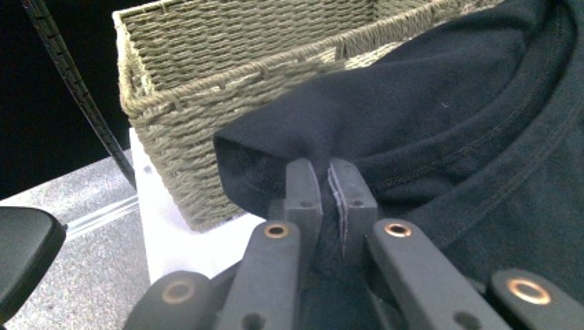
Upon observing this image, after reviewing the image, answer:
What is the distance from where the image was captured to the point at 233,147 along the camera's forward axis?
15.1 cm

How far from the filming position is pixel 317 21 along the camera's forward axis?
460mm

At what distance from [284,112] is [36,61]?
1.19 metres

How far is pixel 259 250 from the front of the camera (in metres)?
0.07

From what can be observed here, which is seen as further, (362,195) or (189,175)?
(189,175)

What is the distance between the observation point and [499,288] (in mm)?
55

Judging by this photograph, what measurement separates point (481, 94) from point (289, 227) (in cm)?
15.5

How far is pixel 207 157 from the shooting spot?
0.21m

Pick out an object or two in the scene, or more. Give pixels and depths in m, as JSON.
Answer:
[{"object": "dark cloth", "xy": [441, 129], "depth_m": 0.162}]

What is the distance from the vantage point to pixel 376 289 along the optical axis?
75 millimetres

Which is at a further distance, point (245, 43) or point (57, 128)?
point (57, 128)

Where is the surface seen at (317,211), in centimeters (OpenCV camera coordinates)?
(0.7, 1.3, 8.0)

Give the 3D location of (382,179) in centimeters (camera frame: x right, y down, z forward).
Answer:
(4.4, 0.7, 14.4)

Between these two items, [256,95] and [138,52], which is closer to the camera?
[256,95]

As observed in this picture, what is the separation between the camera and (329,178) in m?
0.11

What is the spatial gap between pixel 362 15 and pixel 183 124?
419 millimetres

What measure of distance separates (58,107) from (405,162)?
1296 millimetres

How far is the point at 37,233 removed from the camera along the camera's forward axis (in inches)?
8.77
